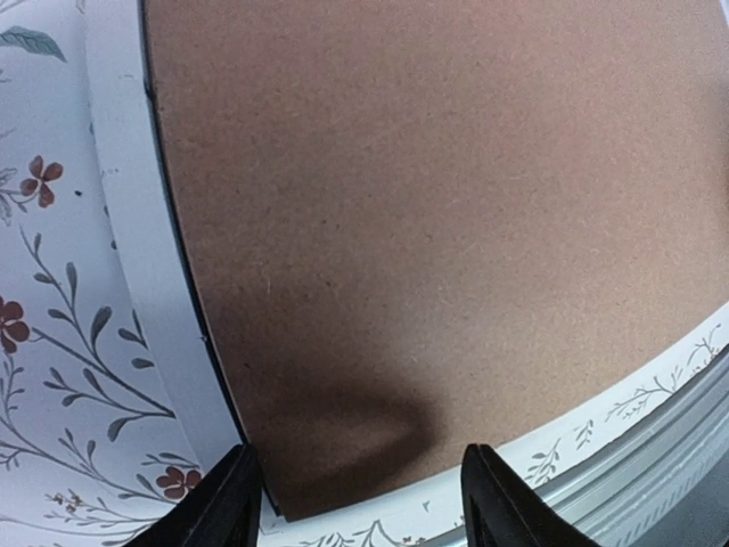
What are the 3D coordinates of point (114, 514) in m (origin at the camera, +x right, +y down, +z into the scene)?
(-0.089, 0.088, 0.101)

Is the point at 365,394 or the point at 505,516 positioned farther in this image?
the point at 365,394

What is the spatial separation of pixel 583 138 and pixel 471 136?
0.043 metres

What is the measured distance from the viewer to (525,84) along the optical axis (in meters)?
0.099

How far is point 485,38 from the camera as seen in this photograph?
95 millimetres

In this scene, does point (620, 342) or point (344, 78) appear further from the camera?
point (620, 342)

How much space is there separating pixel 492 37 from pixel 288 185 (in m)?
0.074

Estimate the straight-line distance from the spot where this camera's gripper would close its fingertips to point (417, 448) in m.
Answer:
0.019

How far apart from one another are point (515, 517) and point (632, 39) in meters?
0.167

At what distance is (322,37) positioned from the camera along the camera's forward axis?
3.37 inches

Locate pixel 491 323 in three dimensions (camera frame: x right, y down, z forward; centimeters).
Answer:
(3.7, 1.5, 10.4)

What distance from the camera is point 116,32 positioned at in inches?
2.88

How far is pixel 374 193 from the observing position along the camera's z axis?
0.304ft

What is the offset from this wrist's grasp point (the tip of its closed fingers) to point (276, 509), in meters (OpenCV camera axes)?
(-0.025, 0.019, 0.004)

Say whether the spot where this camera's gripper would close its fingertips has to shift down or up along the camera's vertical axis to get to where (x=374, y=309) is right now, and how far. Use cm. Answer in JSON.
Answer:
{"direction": "up", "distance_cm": 4.2}

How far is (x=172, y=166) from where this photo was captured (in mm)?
81

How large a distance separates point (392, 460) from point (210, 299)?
0.068 metres

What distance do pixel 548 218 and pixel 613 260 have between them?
35mm

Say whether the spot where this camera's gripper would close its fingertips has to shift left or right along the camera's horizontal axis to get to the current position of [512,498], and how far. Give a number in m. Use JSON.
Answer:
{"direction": "right", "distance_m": 0.030}

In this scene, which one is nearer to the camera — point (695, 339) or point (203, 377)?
point (203, 377)

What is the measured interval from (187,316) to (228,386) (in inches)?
0.81

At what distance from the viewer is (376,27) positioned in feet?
0.290

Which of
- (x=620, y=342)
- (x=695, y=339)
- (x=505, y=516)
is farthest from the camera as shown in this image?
(x=695, y=339)

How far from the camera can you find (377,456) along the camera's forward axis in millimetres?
102

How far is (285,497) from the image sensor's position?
3.82 inches

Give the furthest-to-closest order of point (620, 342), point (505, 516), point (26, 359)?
1. point (620, 342)
2. point (26, 359)
3. point (505, 516)

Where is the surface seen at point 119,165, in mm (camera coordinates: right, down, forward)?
(-58, -25, 79)
